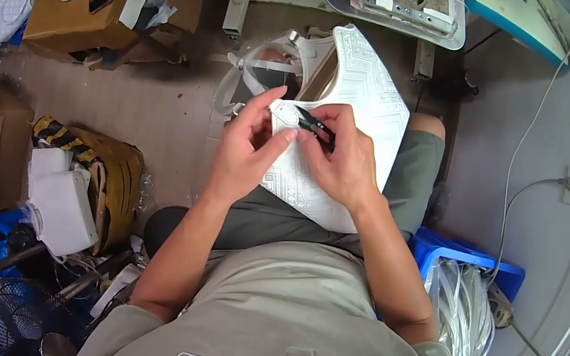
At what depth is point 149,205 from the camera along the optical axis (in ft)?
3.523

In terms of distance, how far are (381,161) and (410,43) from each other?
0.743 m

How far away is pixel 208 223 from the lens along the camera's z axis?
0.340 meters

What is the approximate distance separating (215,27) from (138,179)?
0.742m

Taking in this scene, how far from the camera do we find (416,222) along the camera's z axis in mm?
510

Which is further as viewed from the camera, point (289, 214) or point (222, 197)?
point (289, 214)

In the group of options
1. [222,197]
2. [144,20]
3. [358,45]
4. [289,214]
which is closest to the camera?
[222,197]

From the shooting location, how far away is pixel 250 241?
0.451 meters

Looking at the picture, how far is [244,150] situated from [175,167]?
2.982 ft

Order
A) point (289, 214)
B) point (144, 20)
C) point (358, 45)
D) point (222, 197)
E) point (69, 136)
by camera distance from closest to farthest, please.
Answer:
point (222, 197), point (358, 45), point (289, 214), point (144, 20), point (69, 136)

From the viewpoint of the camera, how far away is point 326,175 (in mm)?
323

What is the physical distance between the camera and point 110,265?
3.274ft

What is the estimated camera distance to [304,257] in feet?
1.250

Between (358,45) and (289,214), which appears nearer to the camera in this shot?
(358,45)

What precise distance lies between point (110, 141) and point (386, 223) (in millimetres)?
1063

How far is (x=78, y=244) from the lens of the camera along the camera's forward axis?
76.3 cm

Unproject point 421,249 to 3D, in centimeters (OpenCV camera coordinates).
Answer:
(28.7, 15.2, 50.2)

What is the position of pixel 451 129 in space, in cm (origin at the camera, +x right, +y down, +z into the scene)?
(69.6, -18.3, 95.3)

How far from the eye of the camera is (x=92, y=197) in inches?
33.98

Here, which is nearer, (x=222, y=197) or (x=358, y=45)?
(x=222, y=197)

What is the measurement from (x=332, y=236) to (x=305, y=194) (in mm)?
122

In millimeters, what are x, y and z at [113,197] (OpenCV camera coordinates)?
(-651, 87, 882)

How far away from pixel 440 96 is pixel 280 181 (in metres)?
0.896
